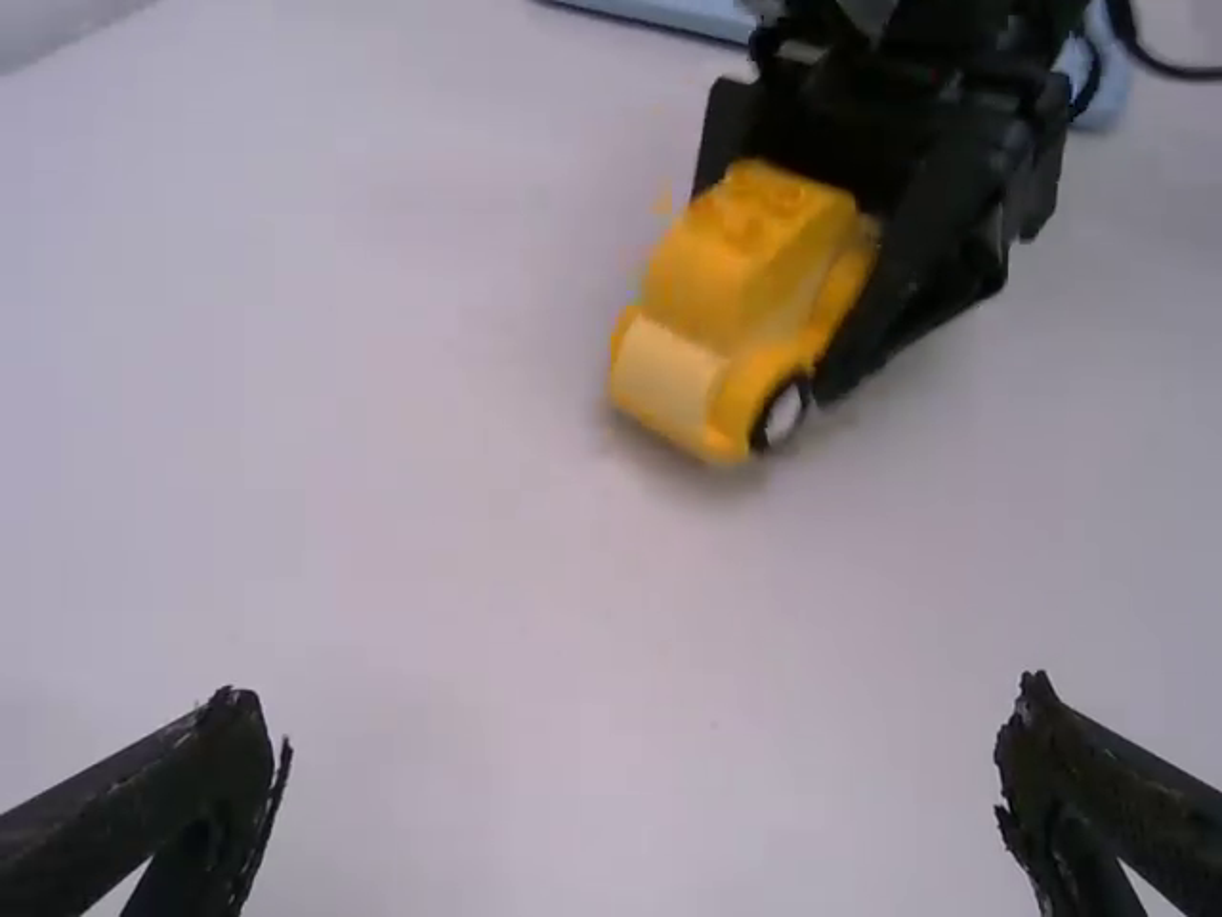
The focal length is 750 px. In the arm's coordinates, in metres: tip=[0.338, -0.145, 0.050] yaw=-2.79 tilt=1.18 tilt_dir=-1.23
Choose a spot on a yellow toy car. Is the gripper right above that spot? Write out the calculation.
Yellow toy car: pixel (749, 279)
Going straight down, the gripper lands at: (620, 892)
Gap right in the image ≈ 0.031 m
Gap up in the image ≈ 0.124 m
Image right, in the arm's axes = (cos(yaw), sin(yaw)) = (cos(-2.79), sin(-2.79)) = (-0.939, -0.344)
Image up, in the arm's axes = (-sin(yaw), cos(yaw)) = (0.344, -0.939)
Move = gap right × image right + gap up × image up = 0.031 × (-0.939, -0.344) + 0.124 × (0.344, -0.939) = (0.014, -0.127) m
Goal = tip + move = (0.338, -0.145) + (0.014, -0.127) = (0.352, -0.272) m
Length of the move = √(0.014² + (-0.127)²) = 0.128 m
Lined up (within 0.02 m)? 0.128 ≥ 0.02, so no
